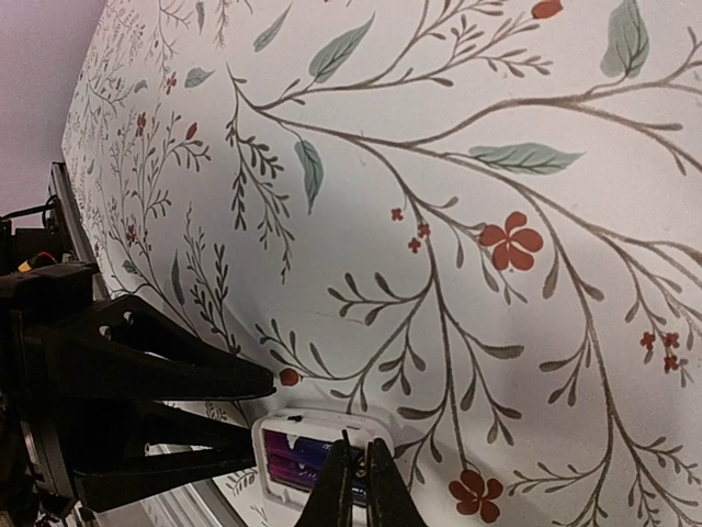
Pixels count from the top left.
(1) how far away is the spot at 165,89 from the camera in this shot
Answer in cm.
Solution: Roughly 20.0 centimetres.
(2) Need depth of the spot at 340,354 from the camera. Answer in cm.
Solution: About 11.9 centimetres from the camera.
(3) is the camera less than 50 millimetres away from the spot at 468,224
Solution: no
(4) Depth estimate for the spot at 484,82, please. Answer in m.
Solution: 0.090 metres.
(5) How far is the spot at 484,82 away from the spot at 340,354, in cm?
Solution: Best guess: 9.3 centimetres.
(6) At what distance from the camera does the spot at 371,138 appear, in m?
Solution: Estimated at 0.112 metres.
